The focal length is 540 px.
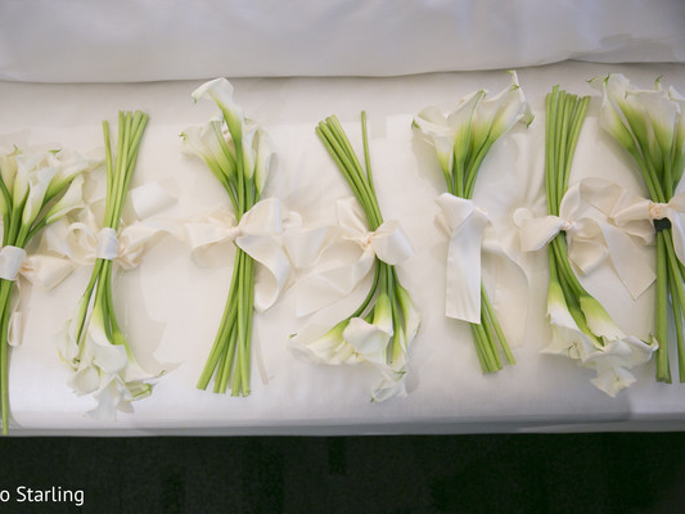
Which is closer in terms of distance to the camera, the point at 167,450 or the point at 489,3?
the point at 489,3

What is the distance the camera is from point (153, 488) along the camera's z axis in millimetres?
1115

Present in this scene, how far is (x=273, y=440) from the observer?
1128mm

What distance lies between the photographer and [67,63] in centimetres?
87

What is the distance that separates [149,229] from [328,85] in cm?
38

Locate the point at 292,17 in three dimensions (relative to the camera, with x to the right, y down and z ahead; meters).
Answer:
(-0.08, -0.37, 0.83)

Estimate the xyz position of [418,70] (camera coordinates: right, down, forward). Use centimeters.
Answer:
(13, -31, 90)

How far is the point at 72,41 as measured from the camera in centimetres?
84

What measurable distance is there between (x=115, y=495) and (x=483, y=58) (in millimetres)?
1108

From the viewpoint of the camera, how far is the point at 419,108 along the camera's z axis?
893 mm

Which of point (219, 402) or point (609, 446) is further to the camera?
point (609, 446)

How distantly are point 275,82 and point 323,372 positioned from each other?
1.60 feet

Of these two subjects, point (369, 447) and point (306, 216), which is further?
point (369, 447)

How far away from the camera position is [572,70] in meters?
0.91

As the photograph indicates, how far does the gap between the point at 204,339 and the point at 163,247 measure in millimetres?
158

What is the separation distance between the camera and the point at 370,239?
0.76 m

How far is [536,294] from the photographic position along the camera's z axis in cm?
78

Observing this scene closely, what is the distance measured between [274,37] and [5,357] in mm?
620

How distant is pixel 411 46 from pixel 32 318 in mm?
714

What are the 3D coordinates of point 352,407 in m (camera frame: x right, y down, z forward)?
(0.01, 0.21, 0.75)

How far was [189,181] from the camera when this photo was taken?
2.77 feet
